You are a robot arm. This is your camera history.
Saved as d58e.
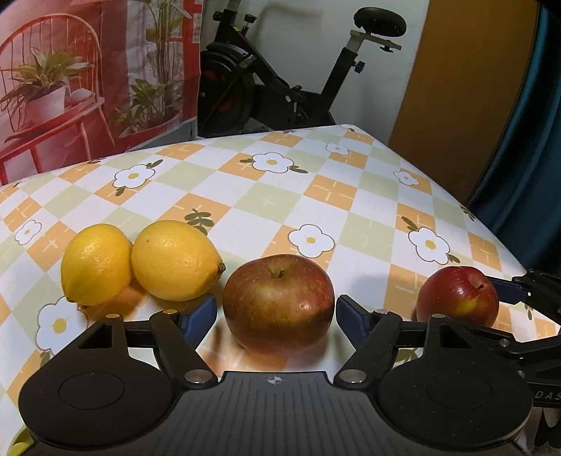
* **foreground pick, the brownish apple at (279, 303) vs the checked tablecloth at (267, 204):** the brownish apple
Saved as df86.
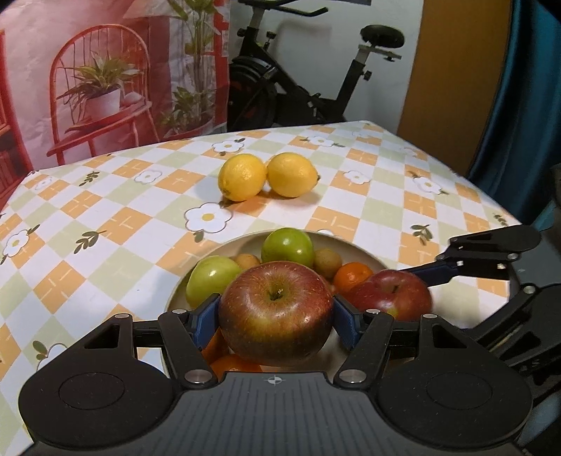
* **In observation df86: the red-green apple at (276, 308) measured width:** 2 inches
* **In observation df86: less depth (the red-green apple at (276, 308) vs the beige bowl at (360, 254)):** the red-green apple
